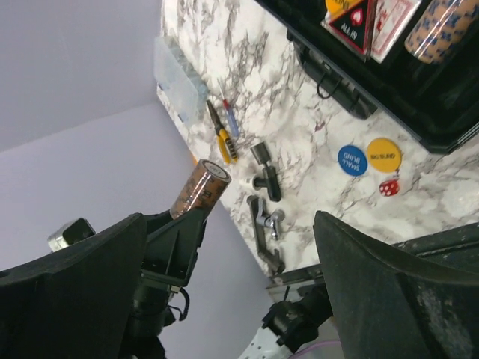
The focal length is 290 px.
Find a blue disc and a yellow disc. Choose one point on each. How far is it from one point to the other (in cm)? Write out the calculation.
Blue disc: at (352, 158), depth ≈ 42.7 cm
Yellow disc: at (385, 157), depth ≈ 38.2 cm
Difference across the image ≈ 2.7 cm
Depth difference = 42.7 - 38.2 = 4.5 cm
Total distance = sqrt(difference across the image^2 + depth difference^2) = sqrt(2.7^2 + 4.5^2) = 5.2 cm
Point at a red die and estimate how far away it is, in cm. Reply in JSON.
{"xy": [390, 187], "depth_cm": 38.2}
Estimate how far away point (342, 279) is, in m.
0.108
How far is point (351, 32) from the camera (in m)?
0.315
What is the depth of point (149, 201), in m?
0.911
